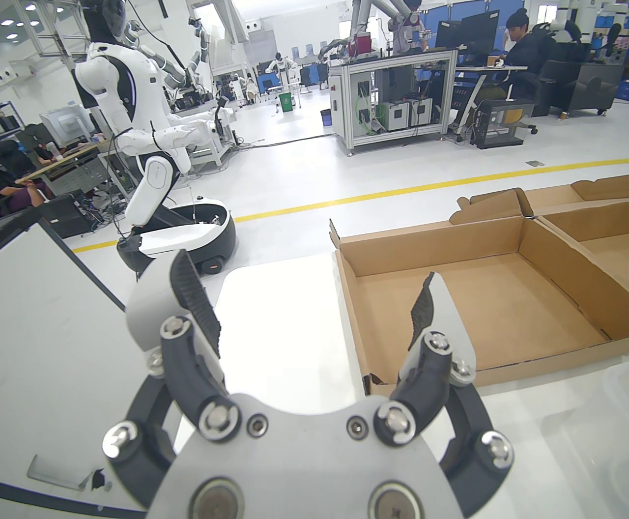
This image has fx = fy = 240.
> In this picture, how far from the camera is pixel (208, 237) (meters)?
1.45 m
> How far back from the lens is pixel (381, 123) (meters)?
2.83 m
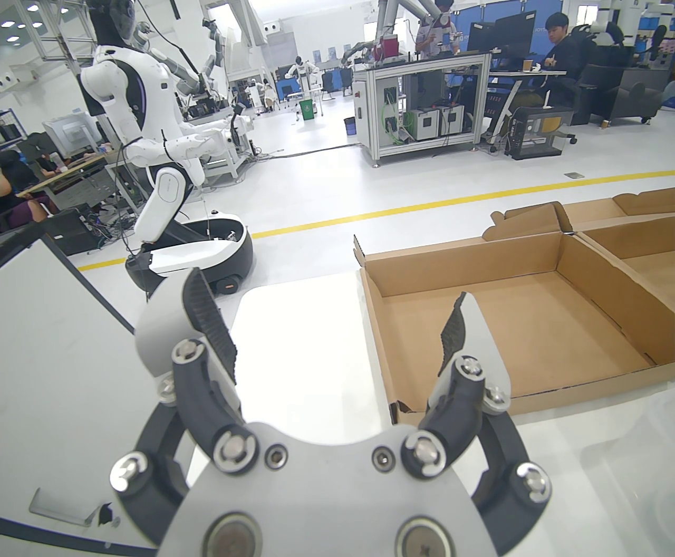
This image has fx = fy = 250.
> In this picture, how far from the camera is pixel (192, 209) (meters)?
2.91 m
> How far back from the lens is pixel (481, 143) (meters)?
2.89 m
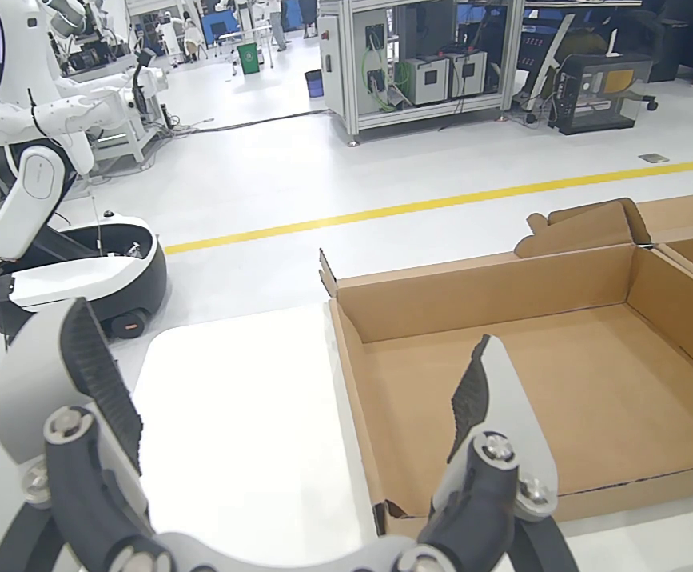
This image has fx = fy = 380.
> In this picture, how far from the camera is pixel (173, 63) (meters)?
6.56 m
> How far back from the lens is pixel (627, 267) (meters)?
0.43 m
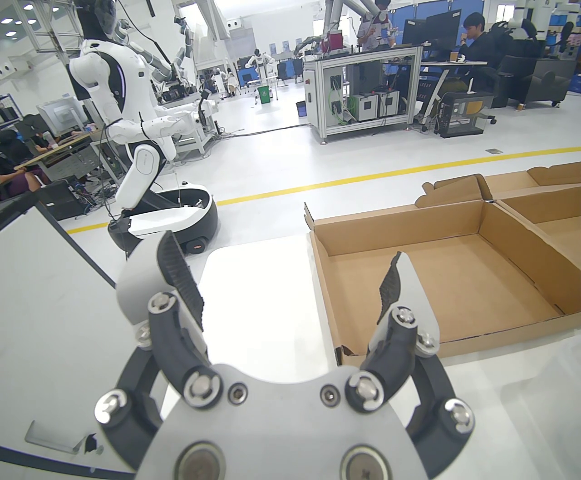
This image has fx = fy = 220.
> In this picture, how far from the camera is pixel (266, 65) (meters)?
6.15 m
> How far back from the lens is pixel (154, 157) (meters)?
1.27 m
